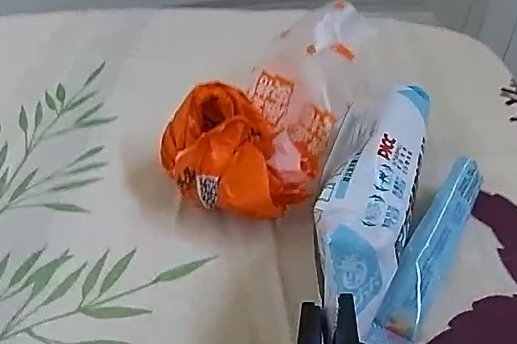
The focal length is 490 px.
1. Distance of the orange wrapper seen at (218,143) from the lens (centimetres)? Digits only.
15.9
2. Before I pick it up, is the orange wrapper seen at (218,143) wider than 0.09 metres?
no
